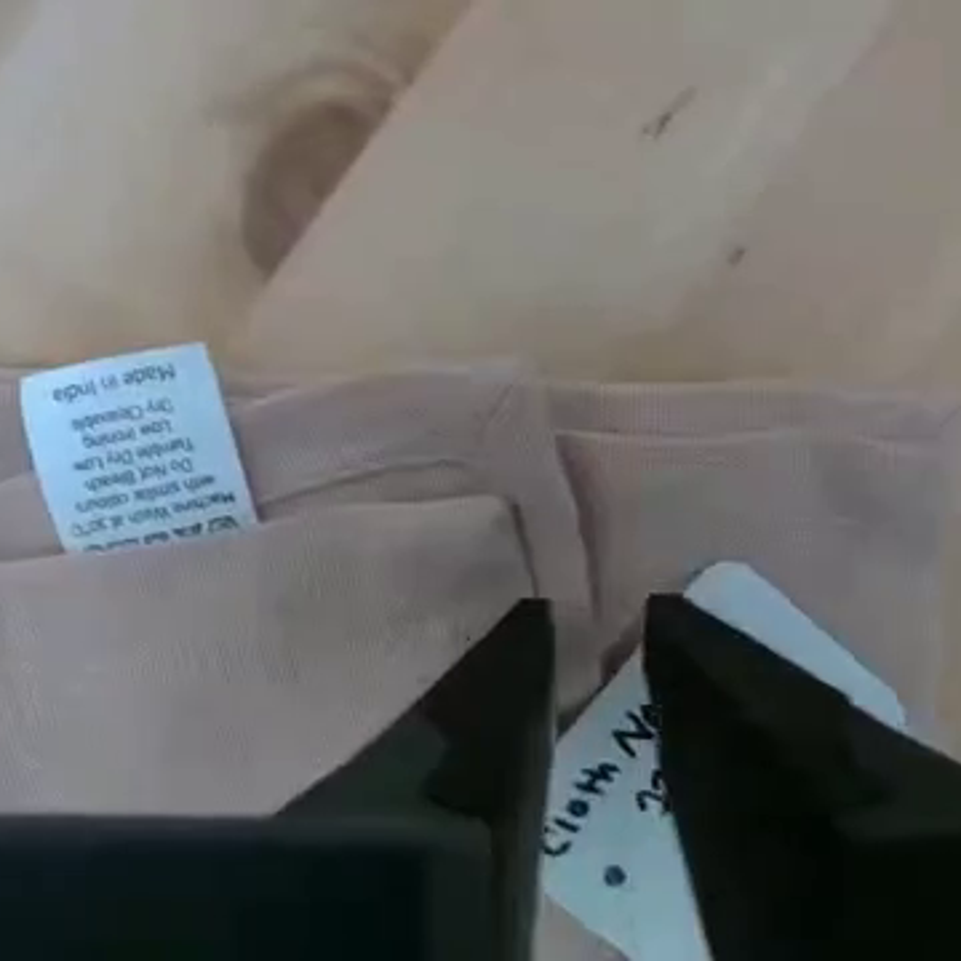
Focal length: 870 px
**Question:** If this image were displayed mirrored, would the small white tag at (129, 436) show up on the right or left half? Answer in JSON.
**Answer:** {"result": "right"}

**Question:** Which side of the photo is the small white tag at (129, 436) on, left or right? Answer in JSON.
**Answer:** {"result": "left"}

